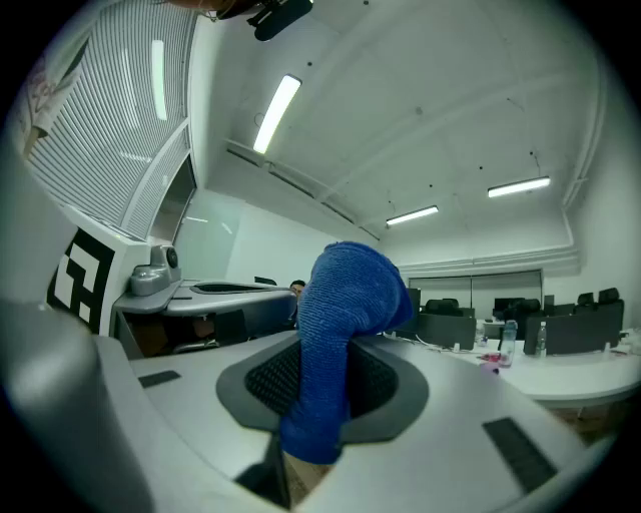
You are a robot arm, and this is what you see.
Query: How far into the scene is the spot at (319, 377), counting from the camera? Don't use digits.
Result: eight centimetres
Query: Which is at a greater distance from the camera, the cloth at (337, 346) or the spot at (358, 232)?
Result: the spot at (358, 232)
Query: Tell me which of the spot at (335, 221) and the spot at (244, 134) is more distant from the lens.
Result: the spot at (335, 221)
